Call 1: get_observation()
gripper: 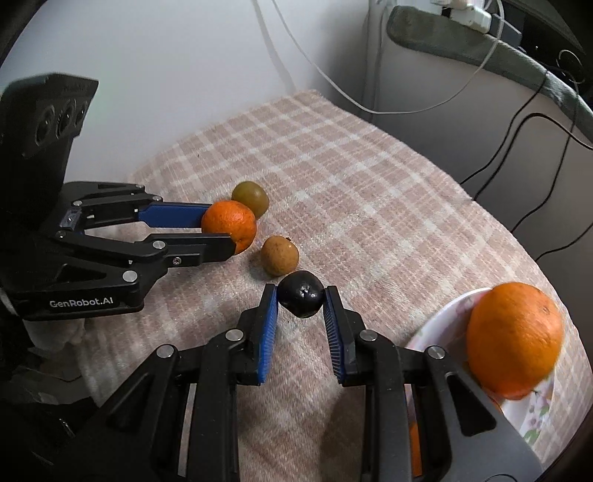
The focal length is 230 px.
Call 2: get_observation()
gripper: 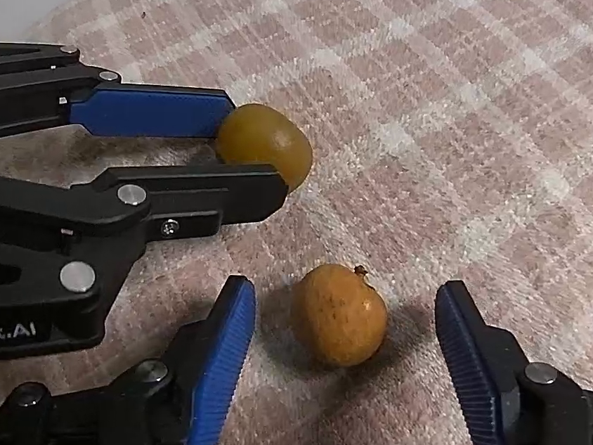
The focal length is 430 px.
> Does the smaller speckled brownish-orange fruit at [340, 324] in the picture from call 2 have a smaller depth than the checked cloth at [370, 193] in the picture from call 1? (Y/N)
Y.
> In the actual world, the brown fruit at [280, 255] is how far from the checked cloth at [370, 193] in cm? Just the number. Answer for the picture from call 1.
11.2
